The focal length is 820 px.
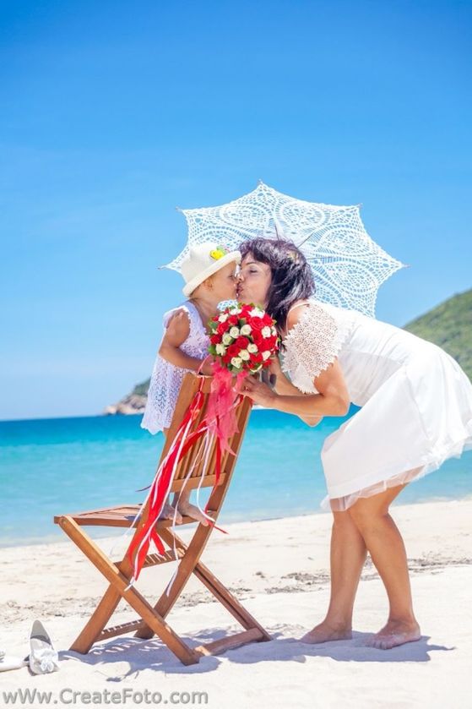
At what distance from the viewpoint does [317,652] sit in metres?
3.56

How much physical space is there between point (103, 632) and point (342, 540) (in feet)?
4.00

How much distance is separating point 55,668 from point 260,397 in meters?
1.41

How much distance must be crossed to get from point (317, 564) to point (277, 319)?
367 cm

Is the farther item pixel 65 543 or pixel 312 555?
pixel 65 543

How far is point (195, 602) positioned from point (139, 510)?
1.77 metres

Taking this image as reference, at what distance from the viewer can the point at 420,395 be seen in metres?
3.54

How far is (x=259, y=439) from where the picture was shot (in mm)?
35719

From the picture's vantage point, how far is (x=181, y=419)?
3582mm

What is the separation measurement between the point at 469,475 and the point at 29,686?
44.7ft

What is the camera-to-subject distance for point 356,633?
3979mm

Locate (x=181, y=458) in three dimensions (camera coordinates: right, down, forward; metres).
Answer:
(-0.24, 0.46, 3.64)

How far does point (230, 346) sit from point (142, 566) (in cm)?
103

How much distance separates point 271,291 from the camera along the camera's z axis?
146 inches

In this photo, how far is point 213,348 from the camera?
138 inches

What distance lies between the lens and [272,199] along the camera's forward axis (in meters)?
4.59

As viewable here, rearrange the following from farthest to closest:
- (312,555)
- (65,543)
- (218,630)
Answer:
(65,543) → (312,555) → (218,630)

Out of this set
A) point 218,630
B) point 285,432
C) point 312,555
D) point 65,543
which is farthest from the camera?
point 285,432

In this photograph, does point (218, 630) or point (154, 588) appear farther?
point (154, 588)

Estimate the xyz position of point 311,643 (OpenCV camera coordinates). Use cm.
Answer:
(34, 132, 375)

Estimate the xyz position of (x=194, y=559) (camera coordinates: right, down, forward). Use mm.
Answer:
(-190, 941, 3766)

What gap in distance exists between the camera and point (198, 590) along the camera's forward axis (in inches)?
227

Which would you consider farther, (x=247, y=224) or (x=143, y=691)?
(x=247, y=224)
